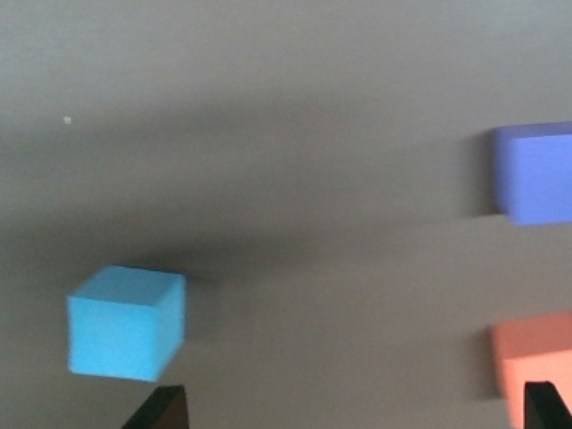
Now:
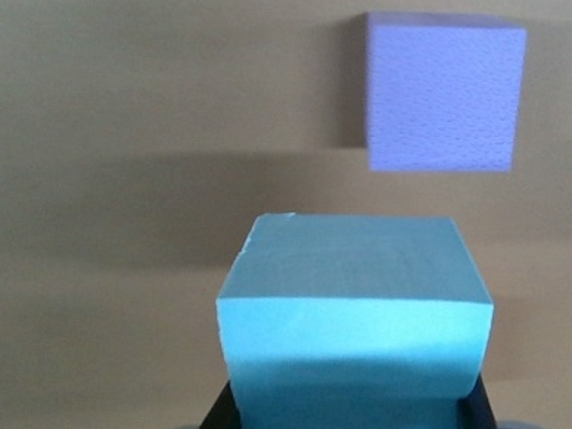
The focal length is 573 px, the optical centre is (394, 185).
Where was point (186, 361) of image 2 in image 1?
[377, 378]
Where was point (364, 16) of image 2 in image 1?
[488, 132]
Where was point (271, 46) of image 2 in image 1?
[435, 156]
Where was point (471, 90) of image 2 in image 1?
[571, 172]
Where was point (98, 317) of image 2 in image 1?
[319, 348]
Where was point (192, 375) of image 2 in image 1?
[381, 388]
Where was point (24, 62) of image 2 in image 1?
[286, 180]
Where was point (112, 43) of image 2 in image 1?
[339, 164]
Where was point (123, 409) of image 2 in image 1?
[332, 418]
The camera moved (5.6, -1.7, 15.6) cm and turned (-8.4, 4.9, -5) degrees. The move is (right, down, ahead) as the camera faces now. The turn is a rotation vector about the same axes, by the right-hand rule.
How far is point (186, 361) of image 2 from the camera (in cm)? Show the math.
Match in image 1: (377, 378)
Lens distortion: small
Without the rotation = (377, 378) rotated by (8.4, -4.9, 5) degrees = (317, 285)
Disparity in x = 317 - 186 = 131 px
Pixels from centre = 317 - 394 = -77 px
Depth = (focal length * move right - pixels from centre * move ahead) / disparity = (573 * 5.6 - (-77) * 15.6) / 131 = (3208.8 - (-1201.2)) / 131 = 4410 / 131 = 33.7 cm
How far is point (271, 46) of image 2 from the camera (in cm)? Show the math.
Match in image 1: (435, 156)
Lens distortion: small
Without the rotation = (435, 156) rotated by (8.4, -4.9, 5) degrees = (392, 72)
Disparity in x = 392 - 271 = 121 px
Pixels from centre = 392 - 394 = -2 px
Depth = (focal length * move right - pixels from centre * move ahead) / disparity = (573 * 5.6 - (-2) * 15.6) / 121 = (3208.8 - (-31.2)) / 121 = 3240 / 121 = 26.8 cm
